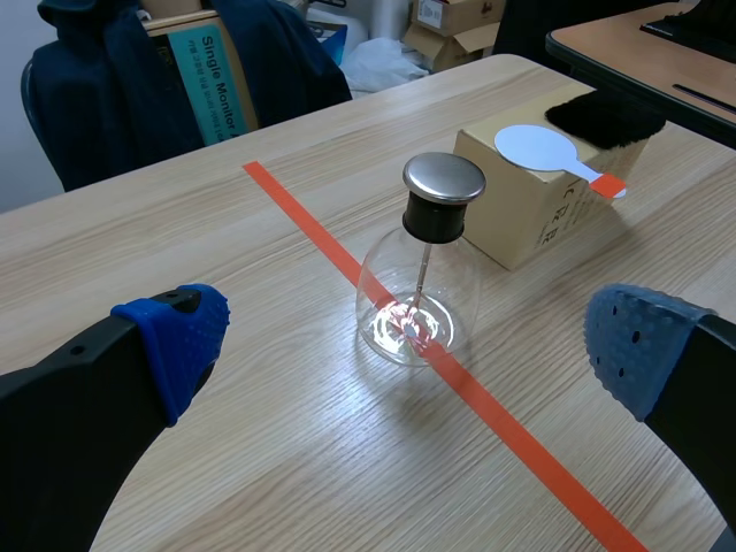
Q: checking depth order, point (355, 50) or point (627, 488) nearer the camera?
A: point (627, 488)
Q: Compare point (567, 294) with point (677, 212): which one is closer to the camera?
A: point (567, 294)
Q: How far apart, point to point, are point (312, 23) and point (102, 294)? Use cm. Just the number.
A: 221.4
